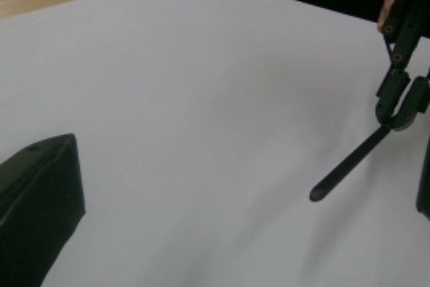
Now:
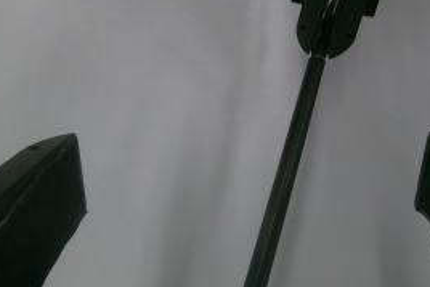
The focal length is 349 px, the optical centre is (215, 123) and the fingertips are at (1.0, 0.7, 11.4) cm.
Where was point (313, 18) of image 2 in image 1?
[387, 101]
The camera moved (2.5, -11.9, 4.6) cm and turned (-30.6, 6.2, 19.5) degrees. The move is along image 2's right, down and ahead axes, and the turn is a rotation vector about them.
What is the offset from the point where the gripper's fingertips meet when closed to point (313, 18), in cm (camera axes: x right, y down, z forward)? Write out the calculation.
In image 1: (387, 101)
Lens distortion: small
Without the rotation = (387, 101) rotated by (30.6, -6.2, -19.5) degrees = (322, -172)
Shift in y = -172 - 18 = -190 px
Pixels from centre = -172 - 123 = -295 px
Depth = (focal length × move down - pixels from centre × move ahead) / shift = (349 × (-11.9) - (-295) × 4.6) / (-190) = (-4153.1 - (-1357)) / (-190) = -2796.1 / (-190) = 14.7 cm
Right of the camera = (x - centre x) × depth / focal length = (313 - 215) × 14.7 / 349 = 4.1 cm
Down from the camera = (y - centre y) × depth / focal length = (18 - 123) × 14.7 / 349 = -4.4 cm
Offset = (right, down, depth) - fingertips = (4.1, -4.4, 14.7) - (1.0, 0.7, 11.4) = (3.1, -5.1, 3.3) cm
Between the fingers? no
